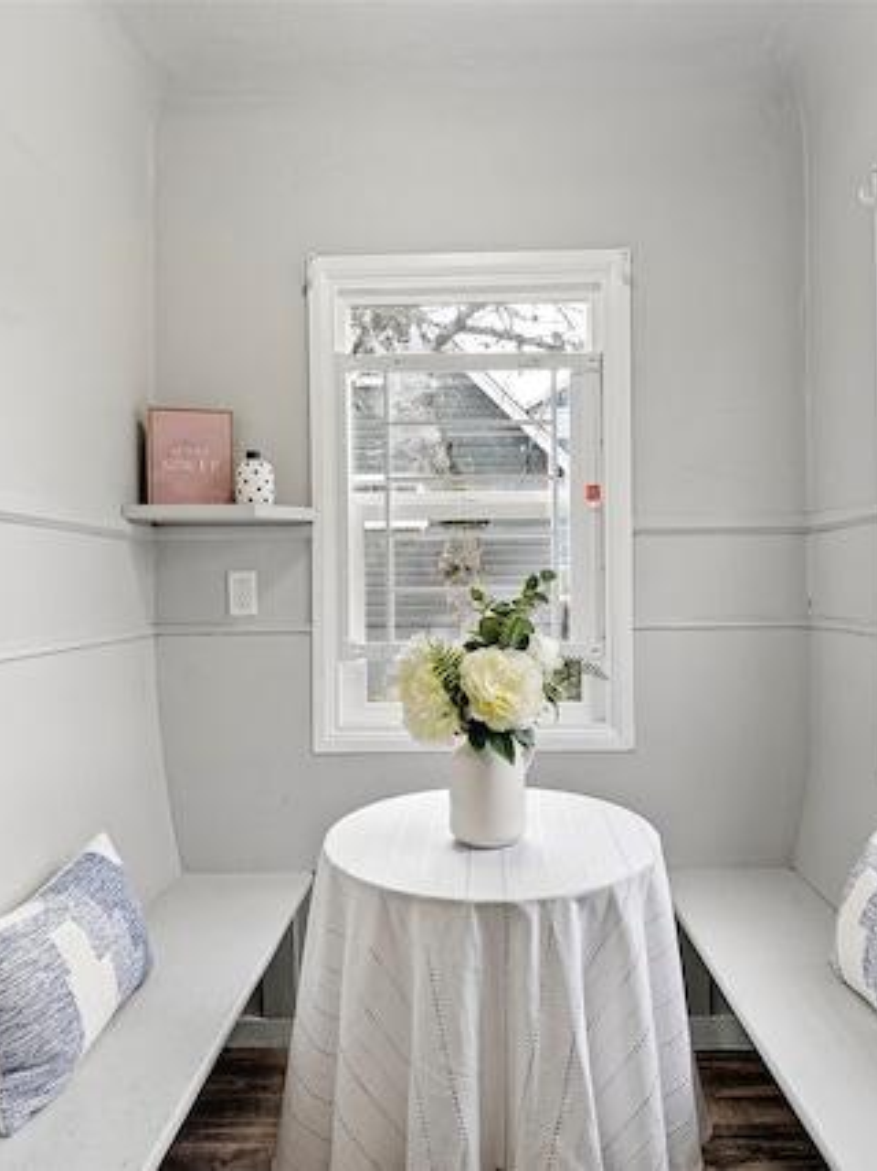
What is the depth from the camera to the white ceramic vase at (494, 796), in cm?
162.8
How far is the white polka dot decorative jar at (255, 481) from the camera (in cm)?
219.7
